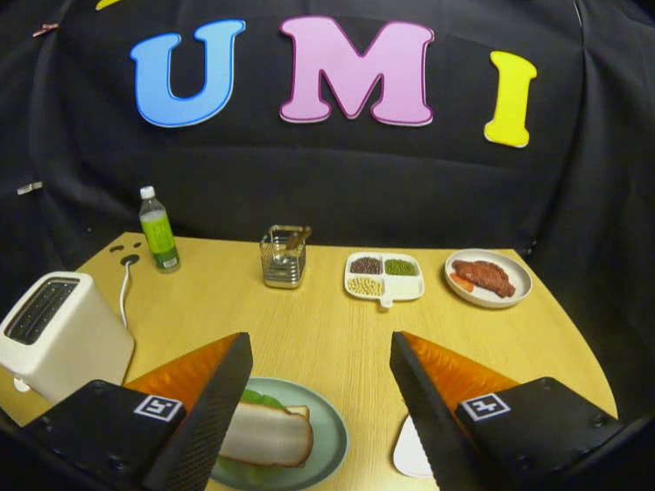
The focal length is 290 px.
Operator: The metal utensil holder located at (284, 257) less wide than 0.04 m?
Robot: No
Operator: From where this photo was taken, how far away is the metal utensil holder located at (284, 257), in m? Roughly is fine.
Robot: Looks like 0.53 m.
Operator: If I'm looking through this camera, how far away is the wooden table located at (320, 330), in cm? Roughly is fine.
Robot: Depth: 44 cm.
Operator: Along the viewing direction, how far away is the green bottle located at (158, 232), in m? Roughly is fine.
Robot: I'd estimate 0.53 m.
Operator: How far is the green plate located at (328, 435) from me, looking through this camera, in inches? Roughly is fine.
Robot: I'd estimate 10 in.
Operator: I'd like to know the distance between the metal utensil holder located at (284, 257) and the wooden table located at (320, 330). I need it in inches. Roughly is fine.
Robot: They're about 7 in apart.
